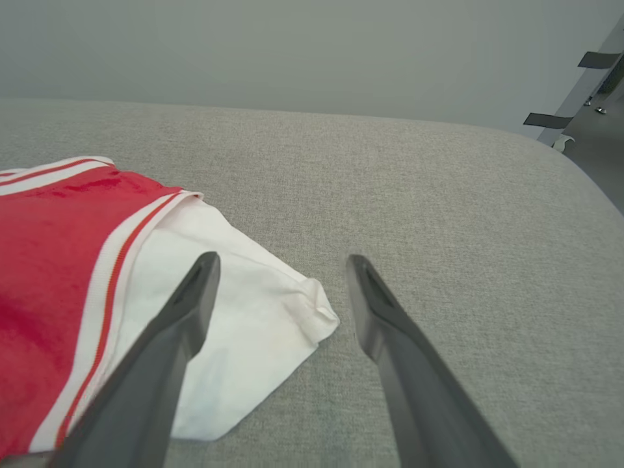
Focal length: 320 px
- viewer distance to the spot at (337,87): 48.5 cm
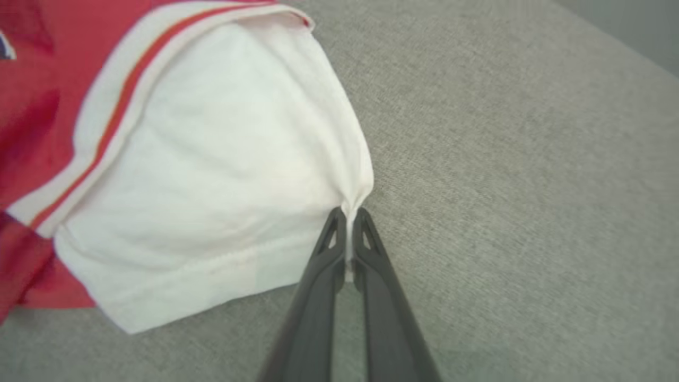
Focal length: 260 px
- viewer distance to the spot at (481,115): 13.6 cm
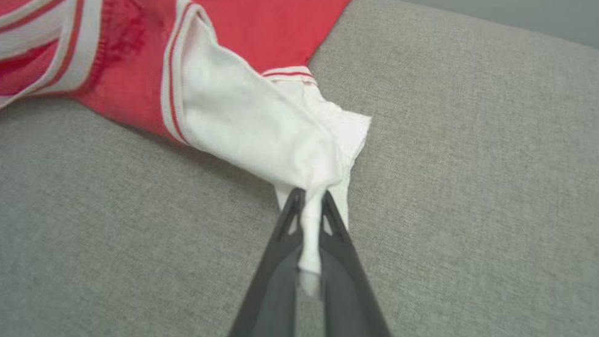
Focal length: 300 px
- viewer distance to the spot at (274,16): 24.7 cm
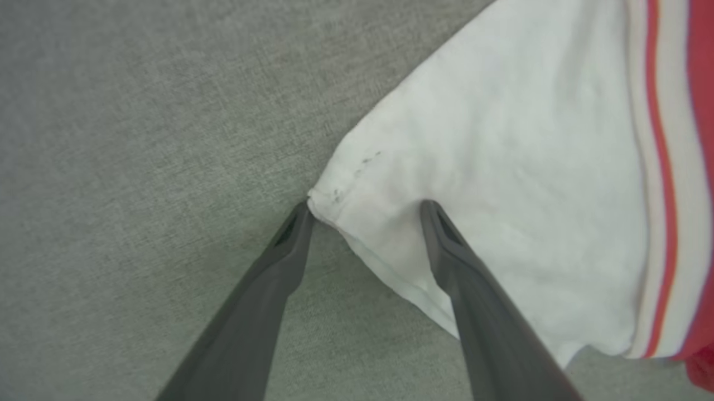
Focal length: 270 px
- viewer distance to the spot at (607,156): 9.2 cm
